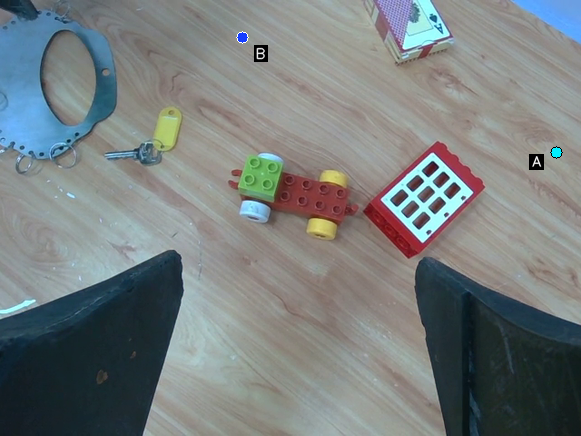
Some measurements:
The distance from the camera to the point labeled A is 0.404 m.
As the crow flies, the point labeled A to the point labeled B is 0.365 m.
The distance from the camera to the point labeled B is 0.428 m.
